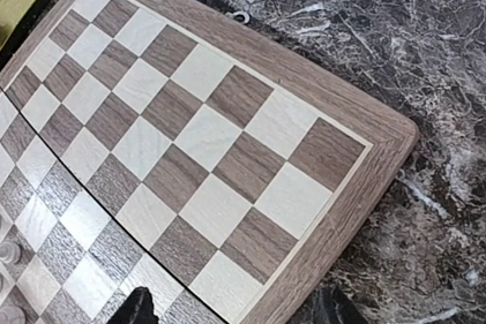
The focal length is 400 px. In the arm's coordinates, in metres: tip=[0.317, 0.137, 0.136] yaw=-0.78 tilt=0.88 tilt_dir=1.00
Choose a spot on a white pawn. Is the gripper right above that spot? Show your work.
White pawn: at (7, 251)
Going straight down, the gripper lands at: (283, 286)
Offset right in the image ~ -0.180 m
Offset up in the image ~ 0.009 m
Image right, in the arm's axes = (cos(yaw), sin(yaw)) = (cos(-0.78), sin(-0.78)) = (0.711, -0.703)
Image up, in the arm's axes = (-sin(yaw), cos(yaw)) = (0.703, 0.711)
Move = offset right * image right + offset up * image up = -0.180 * (0.711, -0.703) + 0.009 * (0.703, 0.711) = (-0.122, 0.133) m
New position = tip + move = (0.317, 0.137) + (-0.122, 0.133) = (0.195, 0.270) m
Distance to move = sqrt((-0.122)**2 + 0.133**2) = 0.180 m
Lined up (within 0.02 m)? 0.180 >= 0.02, so no
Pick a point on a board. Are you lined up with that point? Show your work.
Board: at (156, 148)
Going straight down, the gripper lands at: (283, 286)
Offset right in the image ~ -0.073 m
Offset up in the image ~ 0.080 m
Image right, in the arm's axes = (cos(yaw), sin(yaw)) = (cos(-0.78), sin(-0.78)) = (0.711, -0.703)
Image up, in the arm's axes = (-sin(yaw), cos(yaw)) = (0.703, 0.711)
Move = offset right * image right + offset up * image up = -0.073 * (0.711, -0.703) + 0.080 * (0.703, 0.711) = (0.004, 0.108) m
New position = tip + move = (0.317, 0.137) + (0.004, 0.108) = (0.321, 0.245) m
Distance to move = sqrt(0.004**2 + 0.108**2) = 0.108 m
Lined up (within 0.02 m)? 0.108 >= 0.02, so no
